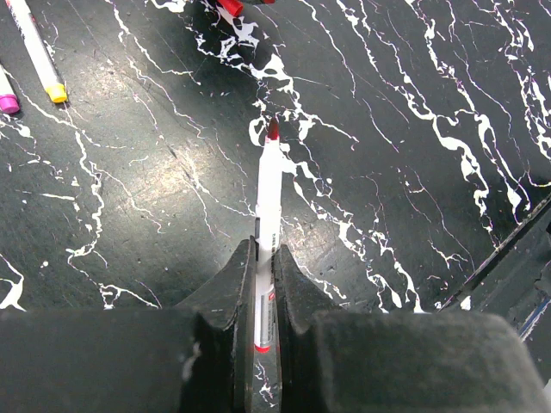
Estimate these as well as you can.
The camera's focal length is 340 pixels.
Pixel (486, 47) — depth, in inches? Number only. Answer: 13
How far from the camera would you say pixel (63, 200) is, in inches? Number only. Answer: 8
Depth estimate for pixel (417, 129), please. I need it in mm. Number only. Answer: 293
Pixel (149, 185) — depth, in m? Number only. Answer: 0.22
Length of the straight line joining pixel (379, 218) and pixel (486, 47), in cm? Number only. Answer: 22
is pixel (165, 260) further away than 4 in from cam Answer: Yes
